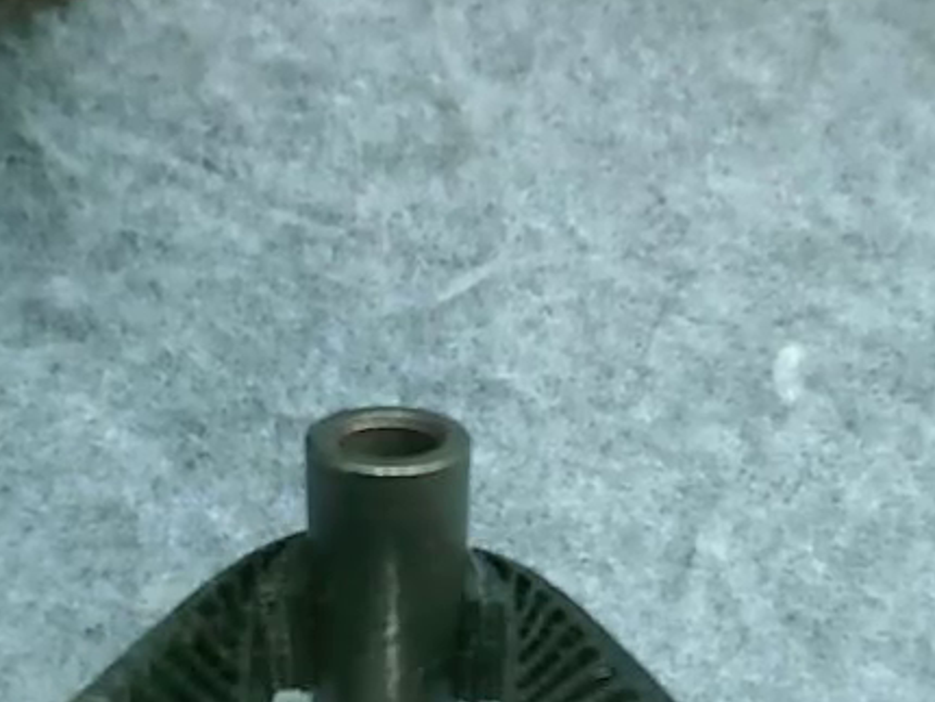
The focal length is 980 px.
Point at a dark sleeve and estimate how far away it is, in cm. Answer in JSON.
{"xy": [385, 511], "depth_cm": 10.4}
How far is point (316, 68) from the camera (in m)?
0.16
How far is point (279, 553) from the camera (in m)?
0.12
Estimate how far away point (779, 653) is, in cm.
15.7
